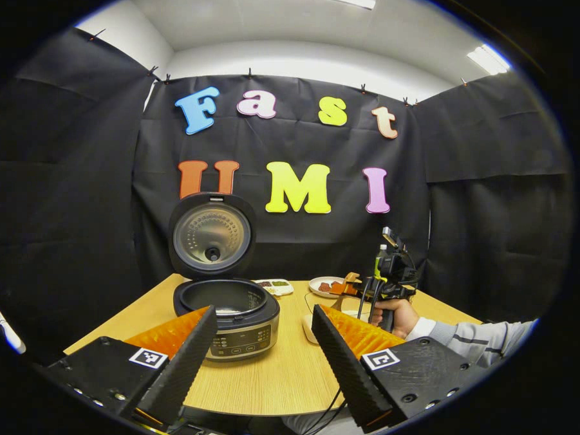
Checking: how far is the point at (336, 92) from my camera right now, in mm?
1058 mm.
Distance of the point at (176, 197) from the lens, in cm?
89.0 cm.
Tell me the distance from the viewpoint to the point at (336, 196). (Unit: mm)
1046 mm.
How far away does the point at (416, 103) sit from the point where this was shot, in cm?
109.0 cm.
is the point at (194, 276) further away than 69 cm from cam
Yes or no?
No.
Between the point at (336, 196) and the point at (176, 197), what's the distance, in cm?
81.5 cm.
